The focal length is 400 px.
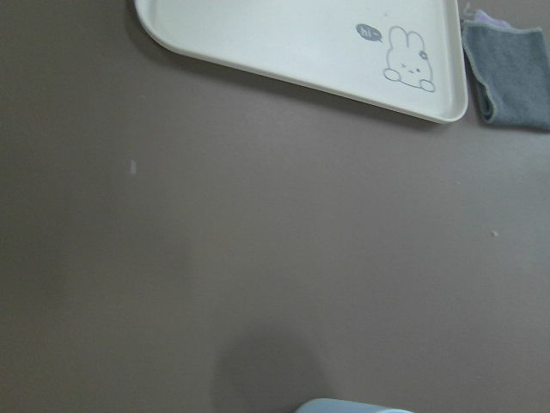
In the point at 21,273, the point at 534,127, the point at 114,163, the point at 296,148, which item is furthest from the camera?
the point at 534,127

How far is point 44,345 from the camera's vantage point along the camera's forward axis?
22.7 cm

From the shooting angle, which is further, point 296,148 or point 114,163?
point 296,148

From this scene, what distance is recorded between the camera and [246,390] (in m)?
0.263

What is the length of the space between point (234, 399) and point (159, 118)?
0.196 metres

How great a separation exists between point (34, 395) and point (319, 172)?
23.7 centimetres

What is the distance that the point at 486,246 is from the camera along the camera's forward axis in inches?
14.58

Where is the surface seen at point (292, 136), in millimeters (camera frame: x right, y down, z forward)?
(14, -58, 319)

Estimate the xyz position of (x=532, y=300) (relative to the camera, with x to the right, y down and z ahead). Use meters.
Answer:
(0.243, 0.087, 0.376)

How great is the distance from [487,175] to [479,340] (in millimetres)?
157

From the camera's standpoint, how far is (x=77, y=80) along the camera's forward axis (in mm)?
267

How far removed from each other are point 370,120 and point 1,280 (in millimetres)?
296

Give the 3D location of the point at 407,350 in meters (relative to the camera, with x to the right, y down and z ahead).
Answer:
(0.104, 0.112, 0.315)

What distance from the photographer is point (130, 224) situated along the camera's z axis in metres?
0.259

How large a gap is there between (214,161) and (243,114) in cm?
4.6

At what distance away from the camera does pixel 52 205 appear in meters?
0.245

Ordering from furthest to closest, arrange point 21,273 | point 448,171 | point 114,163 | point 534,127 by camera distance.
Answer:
point 534,127
point 448,171
point 114,163
point 21,273

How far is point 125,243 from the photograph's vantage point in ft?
0.838

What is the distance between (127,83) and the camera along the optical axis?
0.915ft

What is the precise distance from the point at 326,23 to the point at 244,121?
130 millimetres

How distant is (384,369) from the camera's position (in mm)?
303

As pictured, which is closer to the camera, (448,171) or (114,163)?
(114,163)
